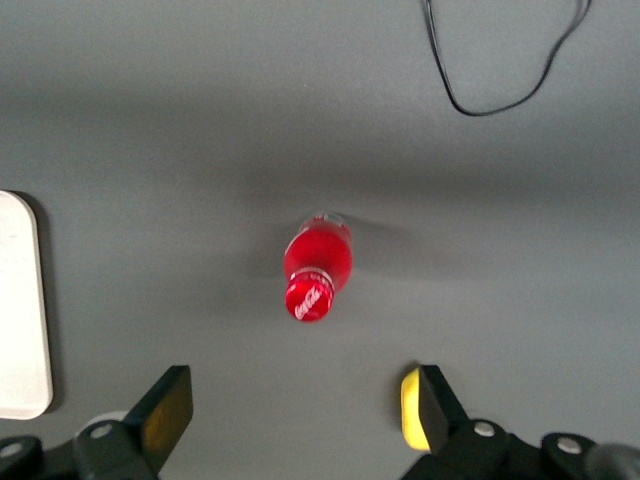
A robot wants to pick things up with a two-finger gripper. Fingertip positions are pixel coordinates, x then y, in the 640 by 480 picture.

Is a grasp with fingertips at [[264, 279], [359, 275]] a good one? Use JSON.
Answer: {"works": true}

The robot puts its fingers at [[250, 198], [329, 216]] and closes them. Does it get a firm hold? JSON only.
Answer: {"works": false, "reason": "misses"}

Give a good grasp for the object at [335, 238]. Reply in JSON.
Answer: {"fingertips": [[275, 267], [351, 284]]}

